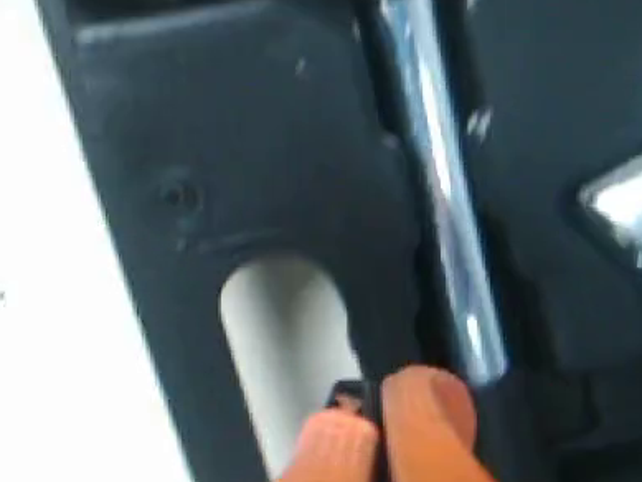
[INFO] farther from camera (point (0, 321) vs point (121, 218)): Point (0, 321).
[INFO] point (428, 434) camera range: 0.095 metres.
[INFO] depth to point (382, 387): 0.110 metres.
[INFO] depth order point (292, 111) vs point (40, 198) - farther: Point (40, 198).
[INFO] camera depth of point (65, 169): 0.170 metres.
